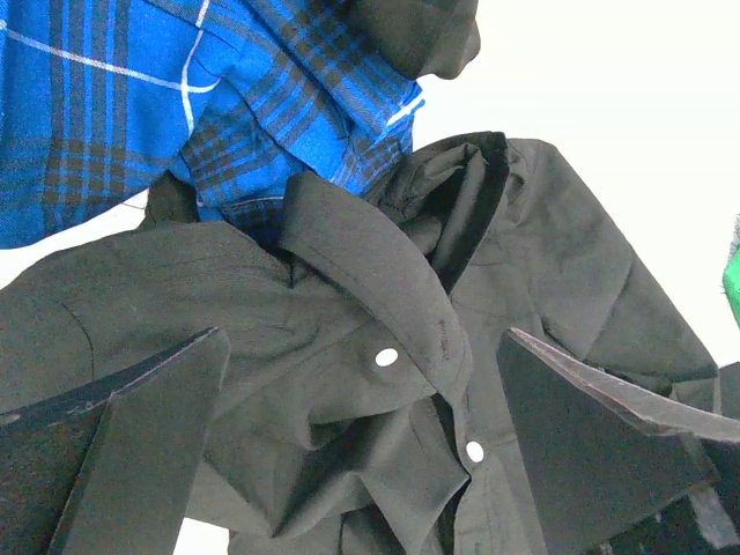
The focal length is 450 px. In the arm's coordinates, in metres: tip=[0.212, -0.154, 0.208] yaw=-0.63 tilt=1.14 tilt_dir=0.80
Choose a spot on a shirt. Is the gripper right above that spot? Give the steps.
Shirt: pixel (237, 95)
Where the gripper would land: (326, 353)
Error right in the image: about -0.048 m
Error up in the image: about 0.142 m
Image right, in the arm's axes = (cos(yaw), sin(yaw)) = (cos(-0.63), sin(-0.63)) = (0.808, -0.589)
Image up, in the arm's axes = (-sin(yaw), cos(yaw)) = (0.589, 0.808)
Move = error right * image right + error up * image up = -0.048 * (0.808, -0.589) + 0.142 * (0.589, 0.808) = (0.045, 0.143) m
Target = tip + move = (0.212, -0.154) + (0.045, 0.143) = (0.257, -0.011) m
Distance to move = sqrt(0.045^2 + 0.143^2) = 0.150 m
Lined up (within 0.02 m)? 0.150 >= 0.02, so no
